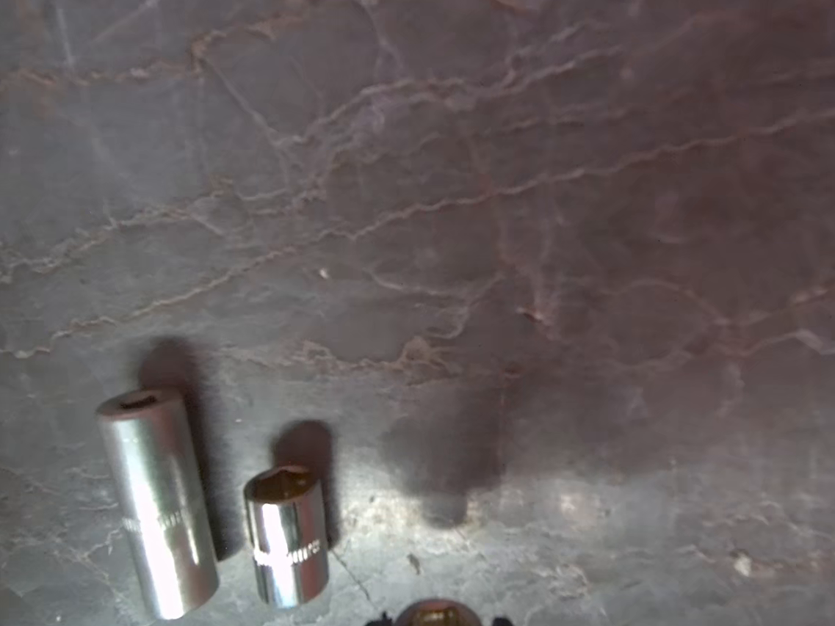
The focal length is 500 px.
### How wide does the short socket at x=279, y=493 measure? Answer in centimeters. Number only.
1.6

